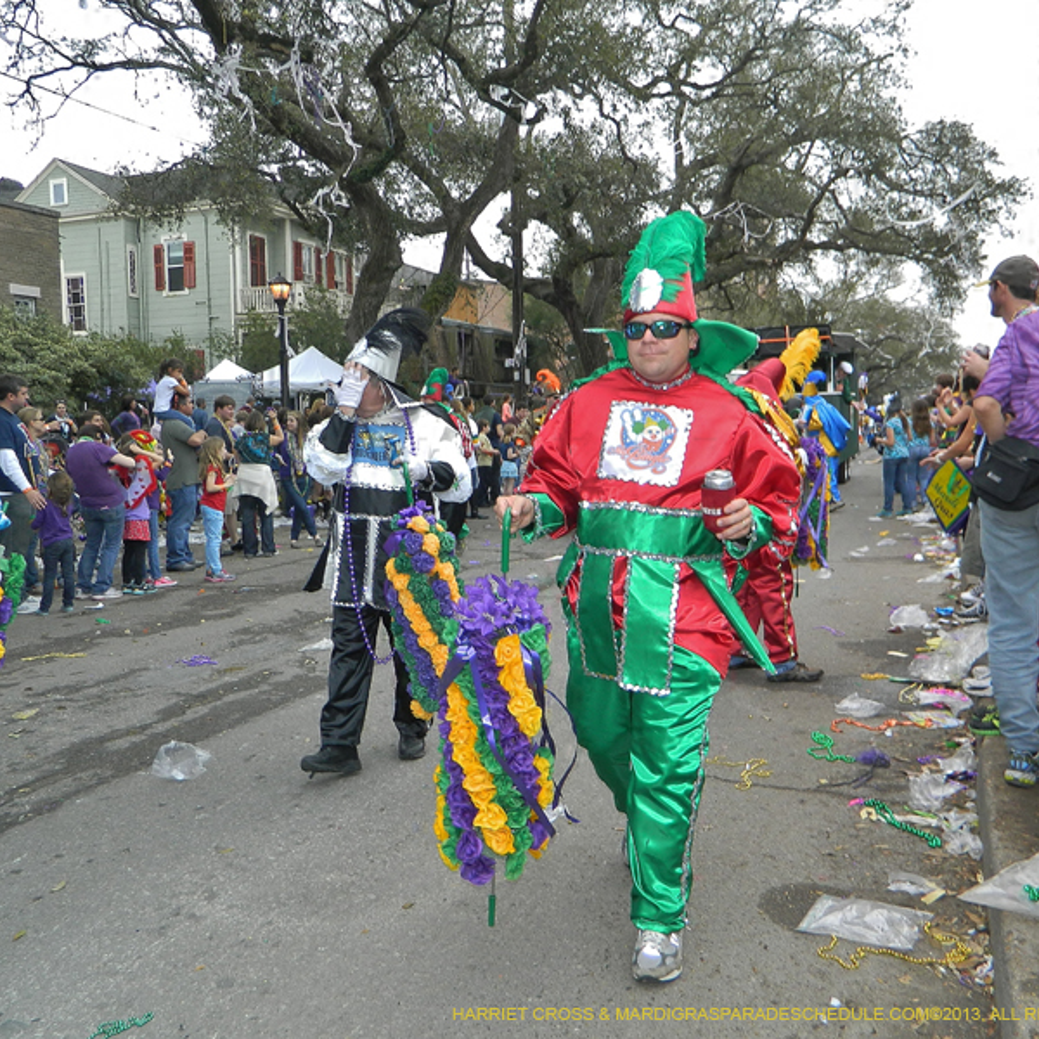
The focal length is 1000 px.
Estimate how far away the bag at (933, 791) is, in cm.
381.4
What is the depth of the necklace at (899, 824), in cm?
349.5
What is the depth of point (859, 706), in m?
4.808
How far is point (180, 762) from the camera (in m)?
4.105
